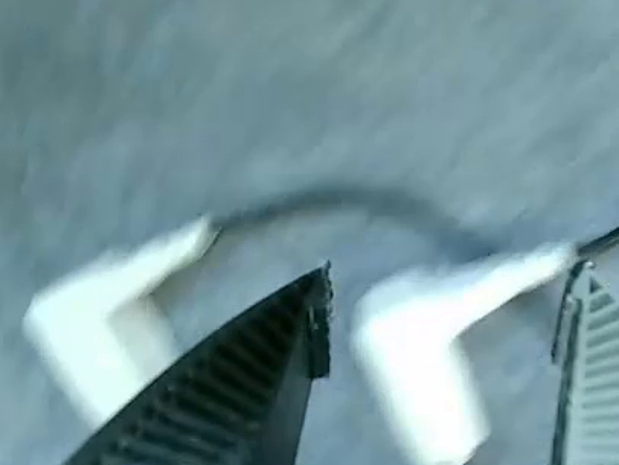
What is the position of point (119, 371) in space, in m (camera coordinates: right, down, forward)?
(-0.056, 0.041, 0.214)

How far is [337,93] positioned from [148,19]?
5.9cm

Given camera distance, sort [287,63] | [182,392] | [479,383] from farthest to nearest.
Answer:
1. [479,383]
2. [287,63]
3. [182,392]

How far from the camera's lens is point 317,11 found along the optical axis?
18.8cm

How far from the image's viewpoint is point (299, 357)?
0.12m

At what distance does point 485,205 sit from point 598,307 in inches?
3.41

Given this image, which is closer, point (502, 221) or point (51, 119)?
point (502, 221)

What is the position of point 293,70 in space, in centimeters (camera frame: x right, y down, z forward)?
(-0.5, -4.6, 19.6)

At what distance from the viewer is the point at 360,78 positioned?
19.1 centimetres

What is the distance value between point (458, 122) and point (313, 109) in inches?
1.65

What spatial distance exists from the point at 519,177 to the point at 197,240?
101 mm

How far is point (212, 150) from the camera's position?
211 millimetres

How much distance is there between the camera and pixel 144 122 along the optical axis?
0.698 feet

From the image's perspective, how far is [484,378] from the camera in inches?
8.46

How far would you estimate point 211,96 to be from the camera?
20.5 centimetres

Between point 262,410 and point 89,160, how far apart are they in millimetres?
147

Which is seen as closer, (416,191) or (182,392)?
(182,392)

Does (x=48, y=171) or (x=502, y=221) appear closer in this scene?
(x=502, y=221)

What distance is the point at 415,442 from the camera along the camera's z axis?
0.20 m

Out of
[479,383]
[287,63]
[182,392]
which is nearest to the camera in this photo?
[182,392]

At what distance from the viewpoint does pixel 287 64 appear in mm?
195

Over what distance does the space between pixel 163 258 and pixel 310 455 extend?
3.48 inches

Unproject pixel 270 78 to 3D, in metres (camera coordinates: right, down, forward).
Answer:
(-0.011, -0.044, 0.198)
